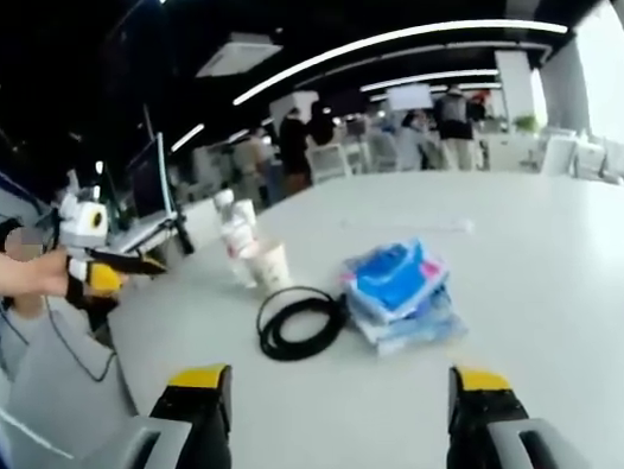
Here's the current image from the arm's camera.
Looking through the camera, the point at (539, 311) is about 196 mm away.
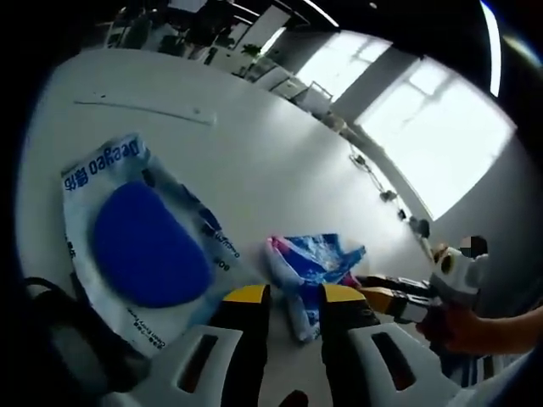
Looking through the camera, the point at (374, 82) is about 1960 mm away.
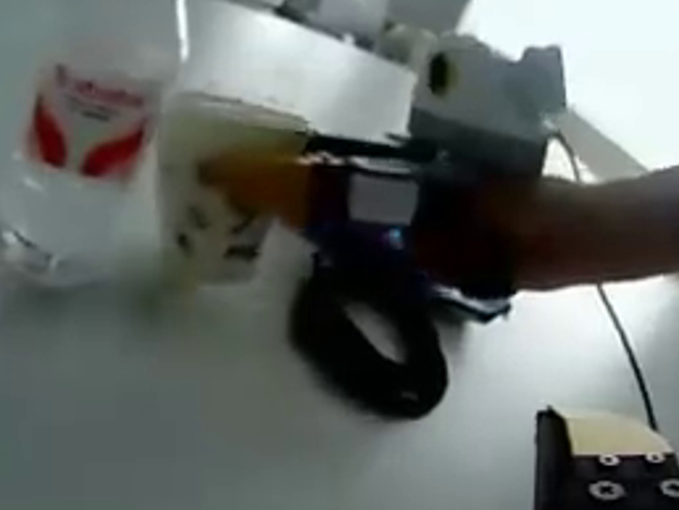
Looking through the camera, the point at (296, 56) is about 906 mm away.
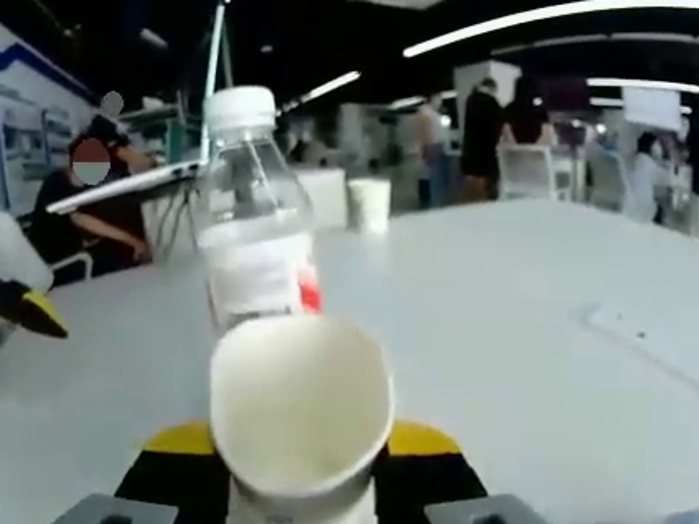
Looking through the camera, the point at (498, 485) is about 129 mm away.
